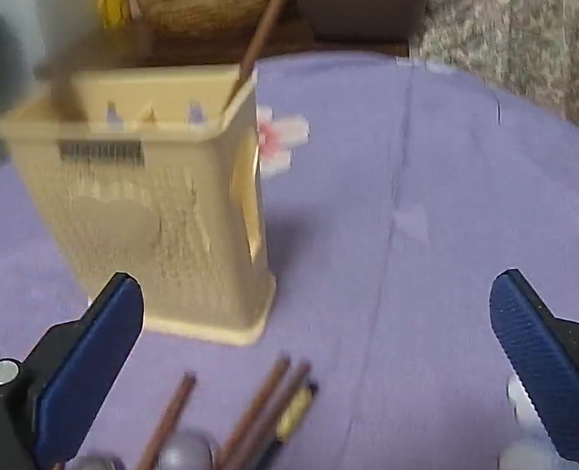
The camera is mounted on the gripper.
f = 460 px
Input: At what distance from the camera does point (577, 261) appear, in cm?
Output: 30.3 centimetres
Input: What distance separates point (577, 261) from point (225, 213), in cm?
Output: 26.2 centimetres
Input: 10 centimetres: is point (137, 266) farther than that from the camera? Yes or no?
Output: yes
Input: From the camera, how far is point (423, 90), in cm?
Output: 52.6 centimetres
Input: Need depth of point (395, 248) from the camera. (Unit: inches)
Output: 13.6 inches
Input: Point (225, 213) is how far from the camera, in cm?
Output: 22.5 centimetres
